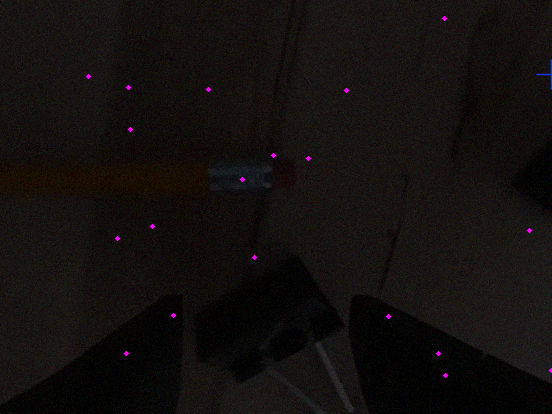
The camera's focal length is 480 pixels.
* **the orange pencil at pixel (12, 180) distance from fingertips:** 70 mm.
